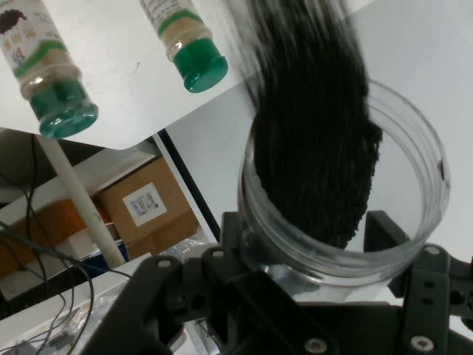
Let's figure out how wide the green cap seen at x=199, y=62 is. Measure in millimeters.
31 millimeters
